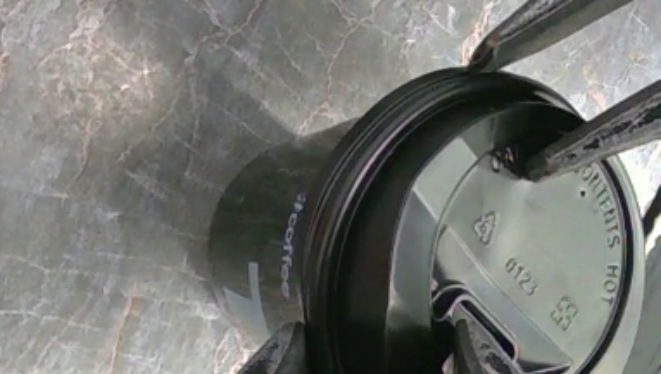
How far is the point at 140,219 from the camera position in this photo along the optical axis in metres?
0.21

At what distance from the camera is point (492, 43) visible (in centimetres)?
14.3

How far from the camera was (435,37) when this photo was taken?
0.857ft

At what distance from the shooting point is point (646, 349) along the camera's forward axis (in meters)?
0.33

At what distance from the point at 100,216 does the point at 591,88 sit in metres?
0.20

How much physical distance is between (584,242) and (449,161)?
0.04 meters

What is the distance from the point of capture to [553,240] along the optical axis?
15.5cm

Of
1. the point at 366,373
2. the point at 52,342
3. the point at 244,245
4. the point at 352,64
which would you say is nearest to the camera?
the point at 366,373

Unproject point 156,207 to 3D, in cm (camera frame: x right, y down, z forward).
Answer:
(-4.9, 0.6, 21.7)

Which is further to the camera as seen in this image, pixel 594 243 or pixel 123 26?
pixel 123 26

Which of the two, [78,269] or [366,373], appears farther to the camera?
[78,269]

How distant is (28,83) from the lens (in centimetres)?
20.0

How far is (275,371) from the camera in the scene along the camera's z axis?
0.366 ft

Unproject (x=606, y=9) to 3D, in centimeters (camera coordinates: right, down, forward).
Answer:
(5.4, -3.5, 14.5)

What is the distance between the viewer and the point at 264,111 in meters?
0.23

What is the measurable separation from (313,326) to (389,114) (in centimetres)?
4.2

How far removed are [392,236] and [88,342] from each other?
0.12m
